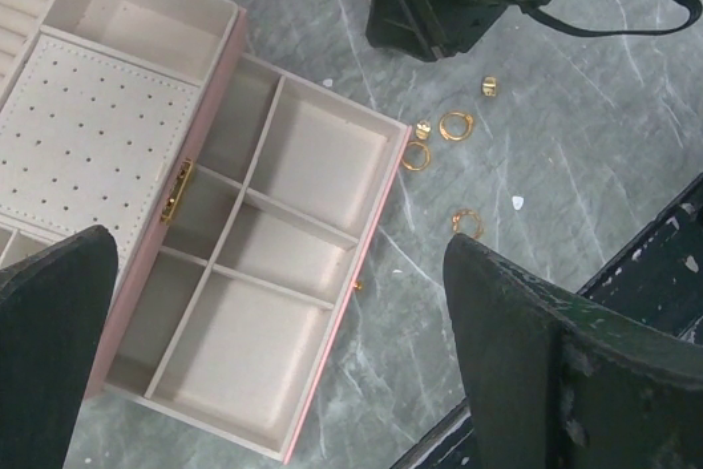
the drawer at x=226, y=315 ahead of fingertips along the gripper's pointing direction:
7.5cm
hand lateral shift for the gold jewelry at x=469, y=120:
right 12.6cm
fingertip plane to the gold jewelry at x=469, y=120:
21.3cm
